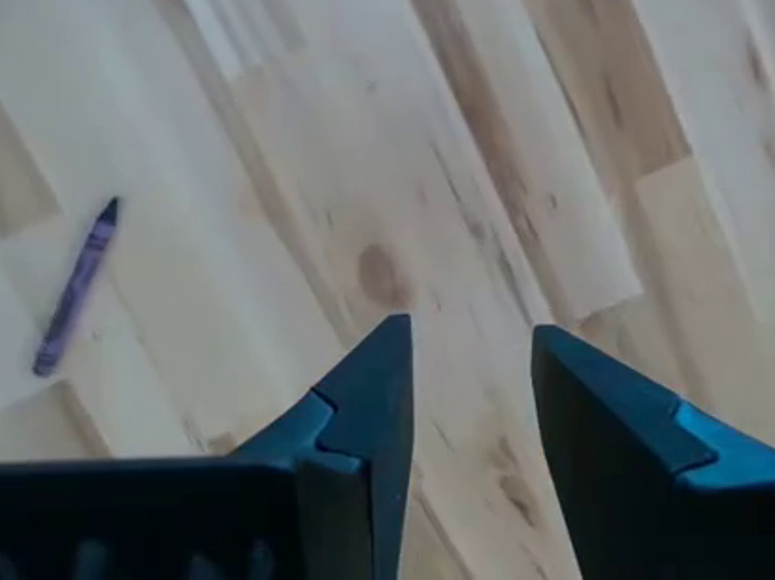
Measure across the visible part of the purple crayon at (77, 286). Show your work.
Physical span ≈ 9.2 cm
Edges: (40, 376), (114, 199)
Apparent span = √((114 − 40)² + (376 − 199)²) = 192 px
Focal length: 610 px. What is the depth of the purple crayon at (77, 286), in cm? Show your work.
Depth = focal length × physical span ÷ apparent span = 610 × 9.2 ÷ 192 = 29.2 cm
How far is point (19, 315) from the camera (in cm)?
28.2
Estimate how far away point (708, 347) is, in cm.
29.1
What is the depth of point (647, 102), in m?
0.272
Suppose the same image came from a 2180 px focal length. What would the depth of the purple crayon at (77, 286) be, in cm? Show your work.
Depth = focal length × physical span ÷ apparent span = 2180 × 9.2 ÷ 192 = 104.5 cm
